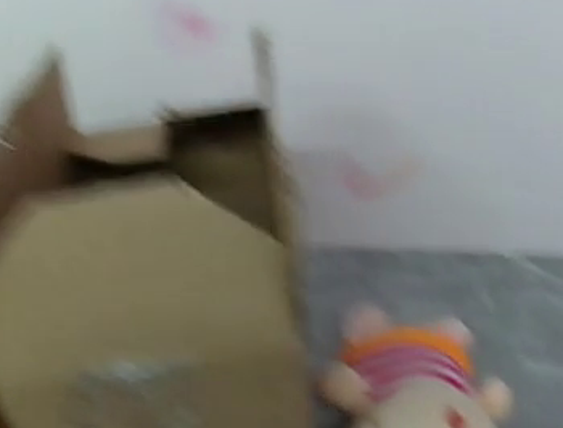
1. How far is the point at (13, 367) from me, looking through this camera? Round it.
It's roughly 24 centimetres from the lens.
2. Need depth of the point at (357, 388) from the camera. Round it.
The point at (357, 388) sits about 37 centimetres away.
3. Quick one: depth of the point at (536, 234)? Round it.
Roughly 60 centimetres from the viewpoint.
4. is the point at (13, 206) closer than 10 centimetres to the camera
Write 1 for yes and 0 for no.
0
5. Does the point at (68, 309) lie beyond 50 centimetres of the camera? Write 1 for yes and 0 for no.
0
